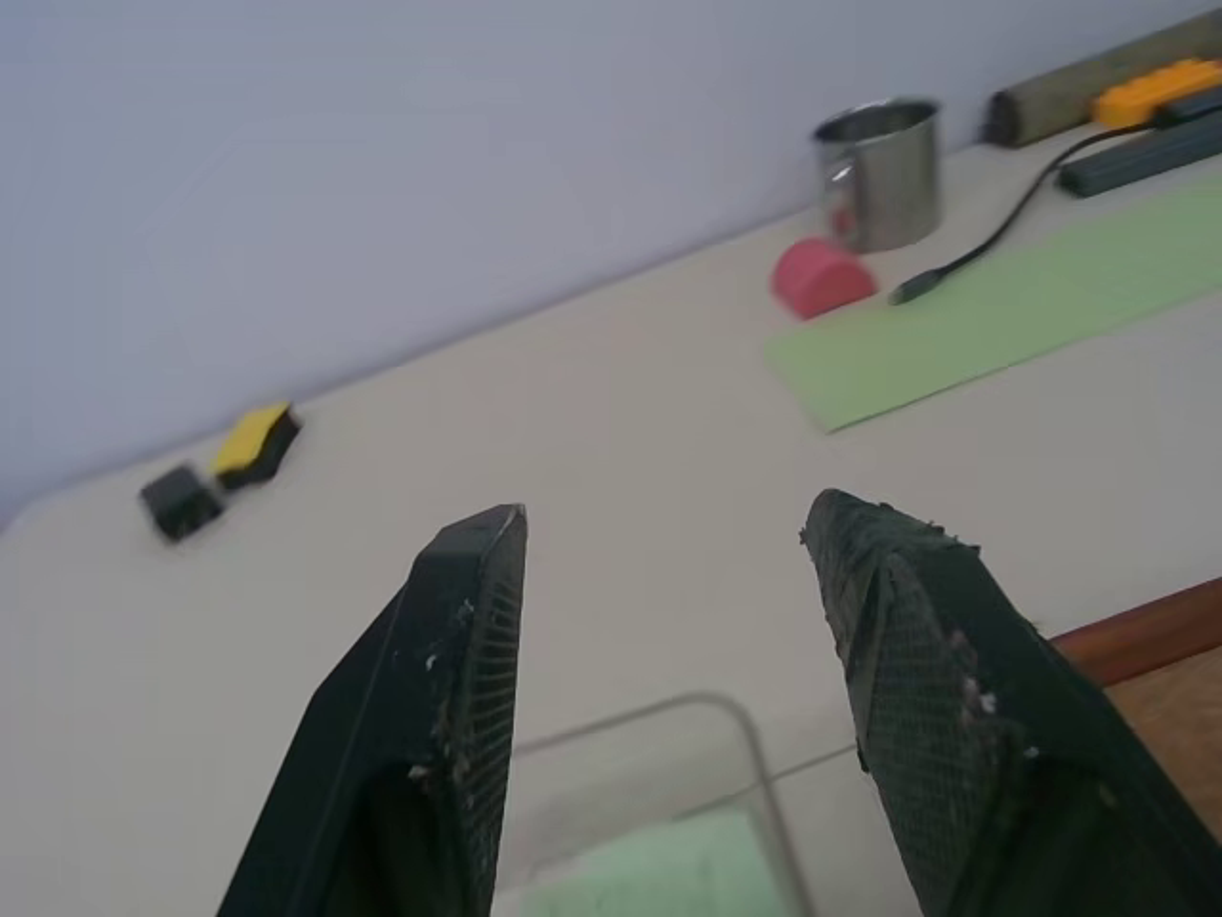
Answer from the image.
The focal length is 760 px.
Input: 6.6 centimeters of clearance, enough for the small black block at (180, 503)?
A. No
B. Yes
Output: B. Yes
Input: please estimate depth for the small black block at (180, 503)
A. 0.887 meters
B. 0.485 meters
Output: B. 0.485 meters
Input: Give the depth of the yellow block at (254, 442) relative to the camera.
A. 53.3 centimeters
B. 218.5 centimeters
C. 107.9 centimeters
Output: A. 53.3 centimeters
